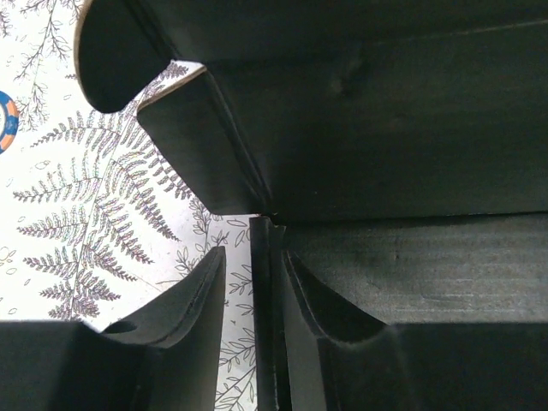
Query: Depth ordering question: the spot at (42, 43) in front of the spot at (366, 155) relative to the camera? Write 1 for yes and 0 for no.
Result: 0
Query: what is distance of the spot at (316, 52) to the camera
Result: 7.2 centimeters.
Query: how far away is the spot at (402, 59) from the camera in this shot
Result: 7.4 centimeters.
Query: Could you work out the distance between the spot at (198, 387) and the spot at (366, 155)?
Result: 7.4 centimeters.
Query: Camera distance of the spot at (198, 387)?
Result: 7.8 centimeters.
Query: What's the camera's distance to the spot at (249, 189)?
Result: 12.4 centimeters.
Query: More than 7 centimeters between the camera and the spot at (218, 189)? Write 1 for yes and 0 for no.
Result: 1
